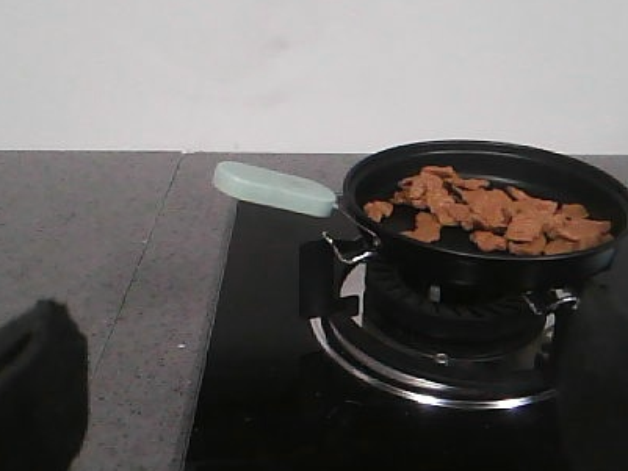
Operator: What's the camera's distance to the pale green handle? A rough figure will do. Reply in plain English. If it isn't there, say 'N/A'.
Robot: The picture puts the pale green handle at a depth of 0.38 m.
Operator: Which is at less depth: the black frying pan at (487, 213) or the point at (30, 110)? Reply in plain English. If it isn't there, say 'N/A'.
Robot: Between the black frying pan at (487, 213) and the point at (30, 110), the lens is nearest to the black frying pan at (487, 213).
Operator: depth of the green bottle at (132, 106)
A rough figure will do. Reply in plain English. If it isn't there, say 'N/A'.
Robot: N/A
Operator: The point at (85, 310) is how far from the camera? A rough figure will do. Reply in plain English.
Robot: Along the camera's viewing axis, the point at (85, 310) is 0.49 m out.
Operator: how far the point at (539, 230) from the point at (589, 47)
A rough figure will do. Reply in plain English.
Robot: The 3D distance between the point at (539, 230) and the point at (589, 47) comes to 0.32 m.
